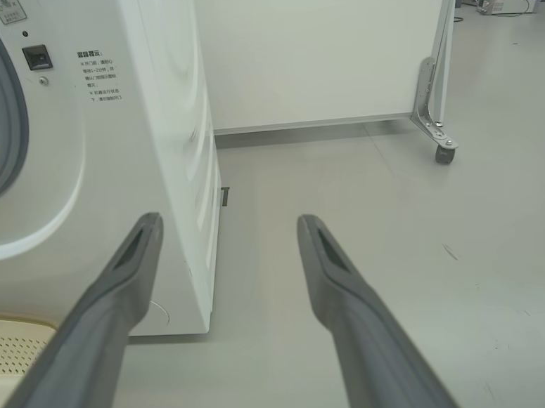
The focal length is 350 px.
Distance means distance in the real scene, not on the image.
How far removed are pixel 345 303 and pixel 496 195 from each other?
87.6cm

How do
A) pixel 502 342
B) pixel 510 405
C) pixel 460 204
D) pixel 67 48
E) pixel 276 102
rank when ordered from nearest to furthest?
pixel 67 48, pixel 510 405, pixel 502 342, pixel 460 204, pixel 276 102

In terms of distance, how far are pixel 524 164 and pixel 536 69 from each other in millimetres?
767

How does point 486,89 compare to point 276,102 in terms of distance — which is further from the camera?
point 486,89

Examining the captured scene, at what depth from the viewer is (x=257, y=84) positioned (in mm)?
899

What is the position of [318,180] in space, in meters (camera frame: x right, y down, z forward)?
(0.111, -0.057, 0.887)

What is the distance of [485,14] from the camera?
2206mm

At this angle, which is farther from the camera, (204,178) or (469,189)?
(469,189)

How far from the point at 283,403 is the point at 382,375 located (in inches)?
18.70

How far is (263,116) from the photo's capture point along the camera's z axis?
0.957m

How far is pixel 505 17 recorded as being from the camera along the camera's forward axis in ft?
6.926

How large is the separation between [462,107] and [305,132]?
19.87 inches

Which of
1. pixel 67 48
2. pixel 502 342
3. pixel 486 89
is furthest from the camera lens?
pixel 486 89

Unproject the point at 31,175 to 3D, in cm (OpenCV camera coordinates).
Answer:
(-25.7, -2.9, 33.5)

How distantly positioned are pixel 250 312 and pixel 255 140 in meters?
0.610

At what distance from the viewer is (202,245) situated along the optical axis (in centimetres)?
51.9

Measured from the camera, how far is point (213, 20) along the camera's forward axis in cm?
78.2

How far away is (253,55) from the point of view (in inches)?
33.49

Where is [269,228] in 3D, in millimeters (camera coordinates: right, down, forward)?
(-8, 53, 748)

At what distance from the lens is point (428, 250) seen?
0.696m

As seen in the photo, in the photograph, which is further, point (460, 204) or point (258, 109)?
point (258, 109)

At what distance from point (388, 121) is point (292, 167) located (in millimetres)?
385

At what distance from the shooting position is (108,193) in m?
0.338
